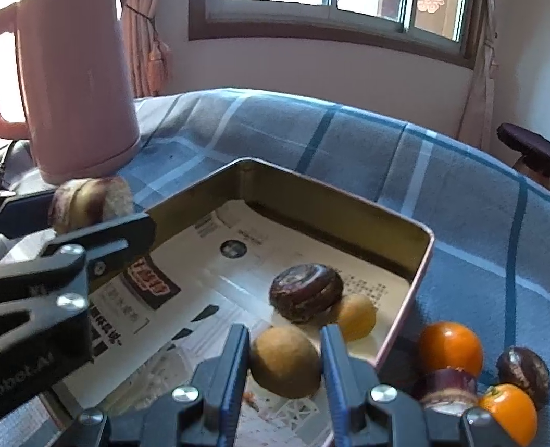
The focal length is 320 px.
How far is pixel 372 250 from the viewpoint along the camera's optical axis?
21.1 cm

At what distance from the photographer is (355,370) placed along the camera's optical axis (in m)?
0.088

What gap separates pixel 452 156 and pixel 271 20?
1.059 metres

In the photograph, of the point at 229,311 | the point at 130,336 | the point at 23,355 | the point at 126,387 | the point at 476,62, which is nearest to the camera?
the point at 23,355

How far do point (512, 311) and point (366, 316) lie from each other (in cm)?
13.2

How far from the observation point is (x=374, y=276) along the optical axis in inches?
8.02

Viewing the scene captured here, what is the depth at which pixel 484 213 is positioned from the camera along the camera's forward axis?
0.236 meters

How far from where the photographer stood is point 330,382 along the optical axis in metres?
0.088

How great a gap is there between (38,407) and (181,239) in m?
0.144

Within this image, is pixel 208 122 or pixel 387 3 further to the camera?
pixel 387 3

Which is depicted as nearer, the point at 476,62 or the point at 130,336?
the point at 130,336

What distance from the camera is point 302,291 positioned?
15.7 centimetres

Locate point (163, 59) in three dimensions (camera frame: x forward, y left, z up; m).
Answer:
(0.817, 0.330, 0.492)

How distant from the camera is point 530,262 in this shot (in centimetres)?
20.9

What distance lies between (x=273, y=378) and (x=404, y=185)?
0.221 m

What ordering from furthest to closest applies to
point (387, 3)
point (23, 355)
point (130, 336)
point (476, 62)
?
point (476, 62), point (387, 3), point (130, 336), point (23, 355)

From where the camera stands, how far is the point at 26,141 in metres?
0.338

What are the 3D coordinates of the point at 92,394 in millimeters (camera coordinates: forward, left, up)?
(124, 93, -83)

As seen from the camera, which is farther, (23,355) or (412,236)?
(412,236)

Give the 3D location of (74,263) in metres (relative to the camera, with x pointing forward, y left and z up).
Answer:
(0.080, 0.059, -0.011)

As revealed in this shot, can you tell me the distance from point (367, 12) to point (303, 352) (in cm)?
168.1

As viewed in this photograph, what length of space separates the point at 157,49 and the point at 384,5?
47.31 inches

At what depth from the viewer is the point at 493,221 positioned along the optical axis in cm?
23.2
